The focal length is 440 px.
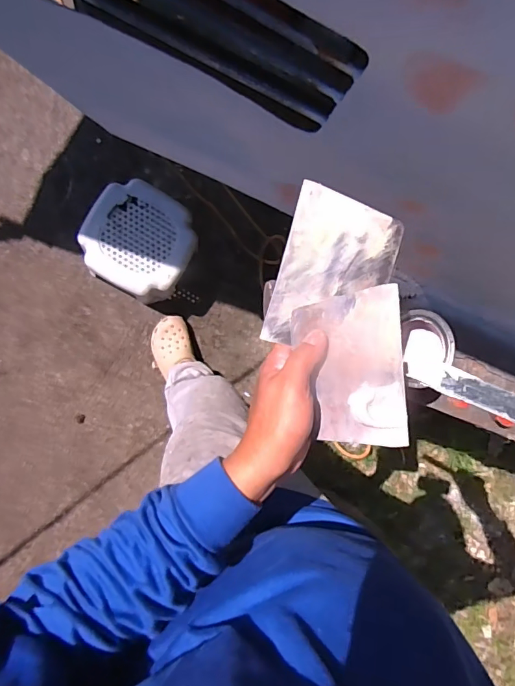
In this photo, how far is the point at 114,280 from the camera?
1140mm

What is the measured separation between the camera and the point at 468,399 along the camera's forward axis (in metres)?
0.30

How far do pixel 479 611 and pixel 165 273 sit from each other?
59.58 inches

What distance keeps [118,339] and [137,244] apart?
30.8cm

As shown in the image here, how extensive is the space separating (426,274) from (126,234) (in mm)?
765

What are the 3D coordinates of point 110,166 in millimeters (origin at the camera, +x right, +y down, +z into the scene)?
(-427, -513, 1268)

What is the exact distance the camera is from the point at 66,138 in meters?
1.25

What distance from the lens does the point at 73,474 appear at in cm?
132.0

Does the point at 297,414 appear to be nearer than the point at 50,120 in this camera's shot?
Yes

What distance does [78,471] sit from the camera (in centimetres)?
132.2

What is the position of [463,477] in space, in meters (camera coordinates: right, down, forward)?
(0.690, 0.451, 1.464)

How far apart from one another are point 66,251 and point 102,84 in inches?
31.37

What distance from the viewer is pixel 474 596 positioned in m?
1.47

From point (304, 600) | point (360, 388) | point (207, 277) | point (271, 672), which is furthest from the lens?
point (207, 277)

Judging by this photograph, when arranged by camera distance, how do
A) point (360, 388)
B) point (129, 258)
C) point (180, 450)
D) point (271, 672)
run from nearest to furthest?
point (271, 672), point (360, 388), point (180, 450), point (129, 258)

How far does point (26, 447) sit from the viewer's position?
1.30m

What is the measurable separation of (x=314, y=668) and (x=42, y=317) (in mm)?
1228

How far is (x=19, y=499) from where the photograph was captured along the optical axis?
50.98 inches

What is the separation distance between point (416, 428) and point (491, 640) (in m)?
0.79

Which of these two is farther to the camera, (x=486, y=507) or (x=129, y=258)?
(x=486, y=507)

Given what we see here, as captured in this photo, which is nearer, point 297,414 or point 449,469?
point 297,414

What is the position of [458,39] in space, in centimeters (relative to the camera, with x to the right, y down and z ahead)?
(13.9, -21.0, 30.2)

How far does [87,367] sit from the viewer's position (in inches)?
51.33
